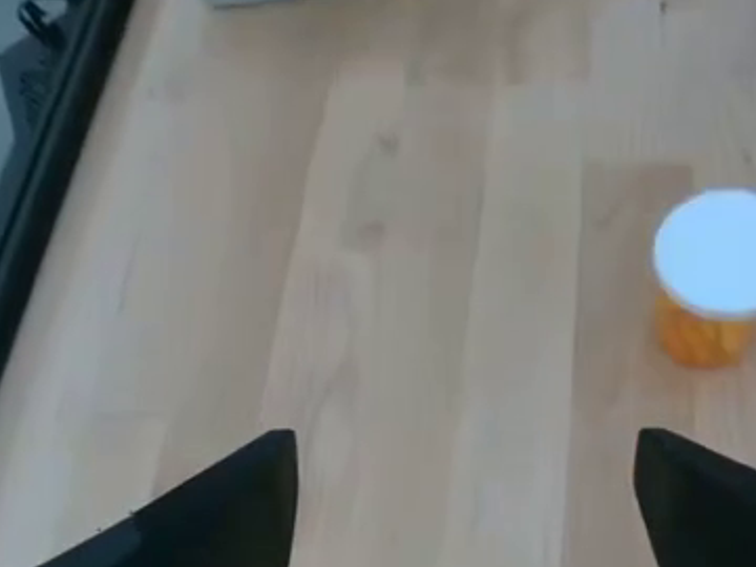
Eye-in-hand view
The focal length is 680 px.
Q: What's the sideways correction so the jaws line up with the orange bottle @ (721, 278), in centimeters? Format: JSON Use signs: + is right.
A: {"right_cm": 8.8}
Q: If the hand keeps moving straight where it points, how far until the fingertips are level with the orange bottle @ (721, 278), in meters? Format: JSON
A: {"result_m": 0.113}
